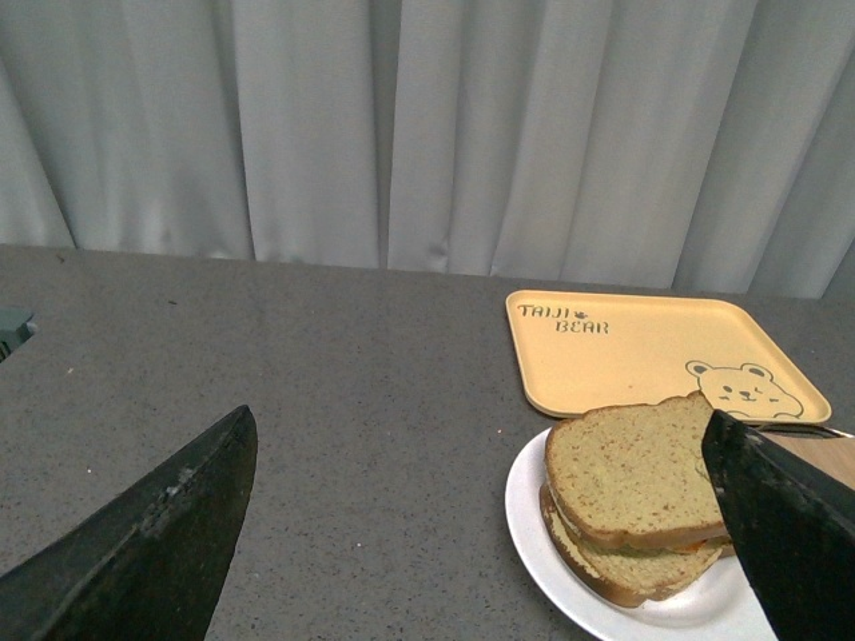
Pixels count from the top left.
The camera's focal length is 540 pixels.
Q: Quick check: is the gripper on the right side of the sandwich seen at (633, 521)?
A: Nope.
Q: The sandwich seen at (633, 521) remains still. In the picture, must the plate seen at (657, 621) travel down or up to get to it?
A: Up.
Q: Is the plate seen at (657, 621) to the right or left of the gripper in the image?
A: Right.
